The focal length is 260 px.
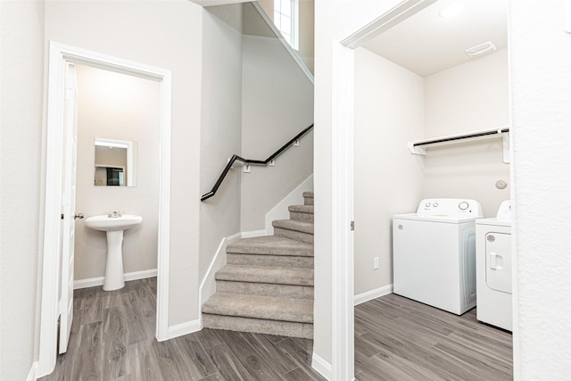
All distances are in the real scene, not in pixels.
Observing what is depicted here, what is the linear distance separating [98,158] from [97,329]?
6.24ft

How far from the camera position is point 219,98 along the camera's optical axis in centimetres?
239

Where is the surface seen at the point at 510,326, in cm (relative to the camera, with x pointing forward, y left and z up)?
(201, -176, -106)

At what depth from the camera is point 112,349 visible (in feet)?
5.81

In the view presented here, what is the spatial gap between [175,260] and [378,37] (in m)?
2.68

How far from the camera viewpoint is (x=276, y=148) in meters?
3.37

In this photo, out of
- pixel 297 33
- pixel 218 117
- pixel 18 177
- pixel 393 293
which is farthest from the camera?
pixel 297 33

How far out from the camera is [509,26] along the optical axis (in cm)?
69

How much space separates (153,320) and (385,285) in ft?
7.50

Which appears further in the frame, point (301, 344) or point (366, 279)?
point (366, 279)

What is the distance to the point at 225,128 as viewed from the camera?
253 cm

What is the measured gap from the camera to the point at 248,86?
3.15 m

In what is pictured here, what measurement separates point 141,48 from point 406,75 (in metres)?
2.75

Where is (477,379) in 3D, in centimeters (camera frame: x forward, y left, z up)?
(150, -112, -110)

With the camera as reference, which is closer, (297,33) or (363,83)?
(363,83)

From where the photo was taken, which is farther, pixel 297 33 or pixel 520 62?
pixel 297 33

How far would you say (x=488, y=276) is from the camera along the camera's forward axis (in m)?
2.15

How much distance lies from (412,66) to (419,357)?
2886 millimetres

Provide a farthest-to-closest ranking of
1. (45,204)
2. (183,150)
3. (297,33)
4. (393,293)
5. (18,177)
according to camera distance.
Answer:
(297,33) → (393,293) → (183,150) → (45,204) → (18,177)

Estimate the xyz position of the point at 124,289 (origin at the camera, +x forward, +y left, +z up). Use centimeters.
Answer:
(288, 180, -110)

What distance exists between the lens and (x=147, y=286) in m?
2.97

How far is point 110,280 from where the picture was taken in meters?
2.83

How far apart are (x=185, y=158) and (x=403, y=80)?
2594 millimetres
